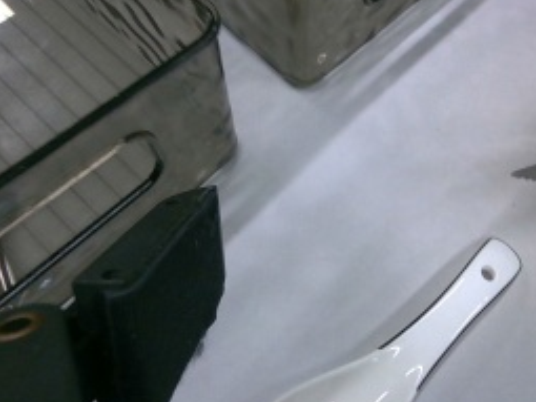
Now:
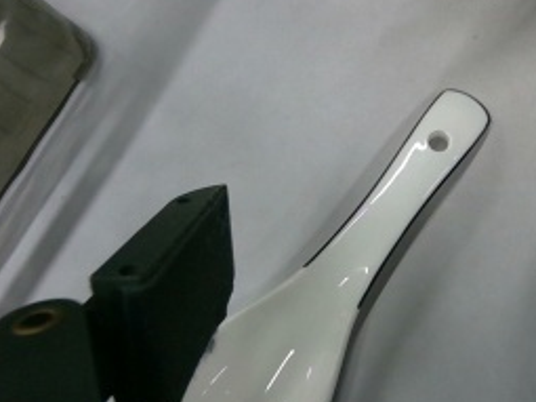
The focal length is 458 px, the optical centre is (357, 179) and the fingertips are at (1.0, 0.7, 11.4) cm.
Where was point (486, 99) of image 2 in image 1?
[519, 251]
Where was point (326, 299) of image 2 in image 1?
[394, 382]
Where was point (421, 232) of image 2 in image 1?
[465, 341]
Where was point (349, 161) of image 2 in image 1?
[414, 275]
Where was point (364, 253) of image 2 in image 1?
[426, 349]
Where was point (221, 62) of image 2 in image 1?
[330, 179]
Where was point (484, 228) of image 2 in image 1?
[511, 347]
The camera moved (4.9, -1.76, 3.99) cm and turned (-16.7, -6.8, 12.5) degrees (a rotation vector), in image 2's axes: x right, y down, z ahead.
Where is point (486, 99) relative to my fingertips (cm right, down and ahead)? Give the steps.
In image 1: (519, 251)
Lens distortion: small
Without the rotation = (519, 251) rotated by (16.7, 6.8, -12.5) degrees = (582, 72)
Parallax in x = 582 - 486 = 96 px
Pixels from centre = 582 - 357 = 225 px
Depth = (focal length * move right - pixels from centre * move ahead) / parallax = (458 * 4.9 - 225 * 3.99) / 96 = (2244.2 - 897.75) / 96 = 1346.45 / 96 = 14.0 cm
Right of the camera = (x - centre x) * depth / focal length = (486 - 357) * 14.0 / 458 = 3.9 cm
Down from the camera = (y - centre y) * depth / focal length = (99 - 179) * 14.0 / 458 = -2.4 cm
Offset = (right, down, depth) - fingertips = (3.9, -2.4, 14.0) - (1.0, 0.7, 11.4) = (2.9, -3.1, 2.6) cm
Is that point where the fingertips would close? no
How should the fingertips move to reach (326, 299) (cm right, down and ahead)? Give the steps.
In image 1: (394, 382)
Lens distortion: small
Without the rotation = (394, 382) rotated by (16.7, 6.8, -12.5) degrees = (471, 223)
Parallax in x = 471 - 326 = 145 px
Pixels from centre = 471 - 357 = 114 px
Depth = (focal length * move right - pixels from centre * move ahead) / parallax = (458 * 4.9 - 114 * 3.99) / 145 = (2244.2 - 454.86) / 145 = 1789.34 / 145 = 12.3 cm
Right of the camera = (x - centre x) * depth / focal length = (326 - 357) * 12.3 / 458 = -0.8 cm
Down from the camera = (y - centre y) * depth / focal length = (299 - 179) * 12.3 / 458 = 3.2 cm
Offset = (right, down, depth) - fingertips = (-0.8, 3.2, 12.3) - (1.0, 0.7, 11.4) = (-1.8, 2.5, 0.9) cm
Is that point where the fingertips would close? no
